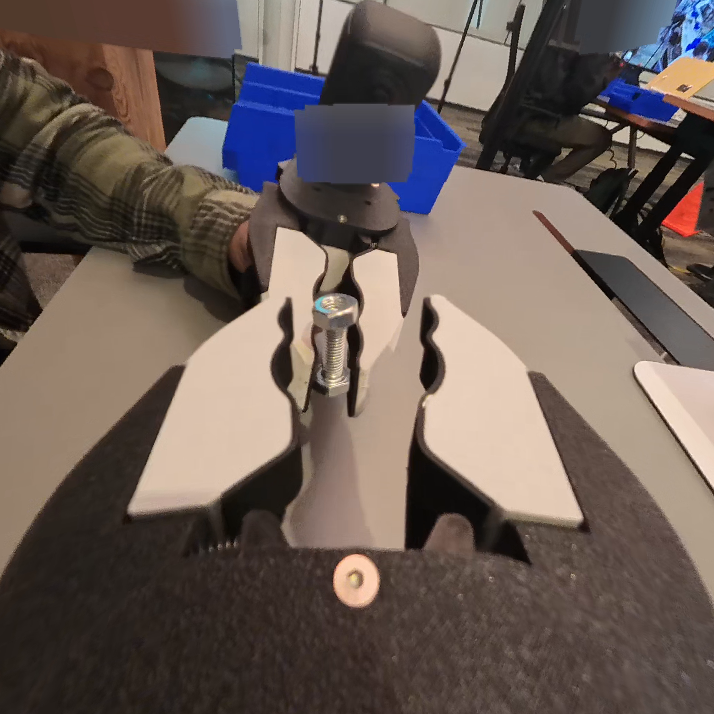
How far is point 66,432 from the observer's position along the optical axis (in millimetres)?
224

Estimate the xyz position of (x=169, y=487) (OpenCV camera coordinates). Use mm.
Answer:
(-32, 22, 67)

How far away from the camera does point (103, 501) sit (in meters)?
0.064

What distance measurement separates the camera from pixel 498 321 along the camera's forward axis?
38.6cm

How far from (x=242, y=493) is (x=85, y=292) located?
313 millimetres

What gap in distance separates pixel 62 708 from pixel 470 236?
1.782ft

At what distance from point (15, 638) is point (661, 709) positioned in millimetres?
76

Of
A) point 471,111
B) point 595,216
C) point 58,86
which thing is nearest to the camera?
point 58,86

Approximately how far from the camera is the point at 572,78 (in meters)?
1.871

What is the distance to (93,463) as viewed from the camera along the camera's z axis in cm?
7.0

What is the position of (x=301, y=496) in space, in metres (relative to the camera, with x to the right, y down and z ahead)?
(-0.033, 0.082, 0.229)

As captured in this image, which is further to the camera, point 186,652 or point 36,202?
point 36,202

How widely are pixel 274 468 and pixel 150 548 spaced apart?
0.021m

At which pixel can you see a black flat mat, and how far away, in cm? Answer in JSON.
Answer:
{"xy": [648, 295], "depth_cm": 49.7}

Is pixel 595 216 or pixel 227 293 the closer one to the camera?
pixel 227 293

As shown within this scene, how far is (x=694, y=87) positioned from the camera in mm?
1935

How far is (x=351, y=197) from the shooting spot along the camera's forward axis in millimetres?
207

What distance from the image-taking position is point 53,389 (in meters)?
0.239

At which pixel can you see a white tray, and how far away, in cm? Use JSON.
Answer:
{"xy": [700, 456], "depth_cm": 31.2}
